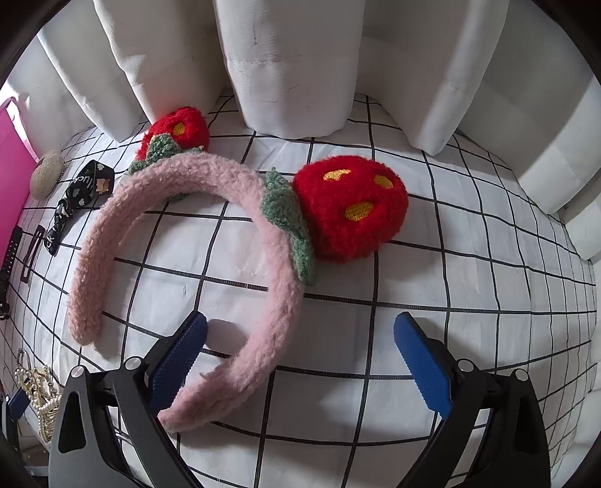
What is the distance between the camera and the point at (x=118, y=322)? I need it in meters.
approximately 0.107 metres
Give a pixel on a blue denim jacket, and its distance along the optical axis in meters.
no blue denim jacket visible
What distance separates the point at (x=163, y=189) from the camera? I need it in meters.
approximately 0.124 metres
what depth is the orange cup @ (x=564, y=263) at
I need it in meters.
no orange cup in this image
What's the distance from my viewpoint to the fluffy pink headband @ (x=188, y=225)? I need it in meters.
approximately 0.133 metres
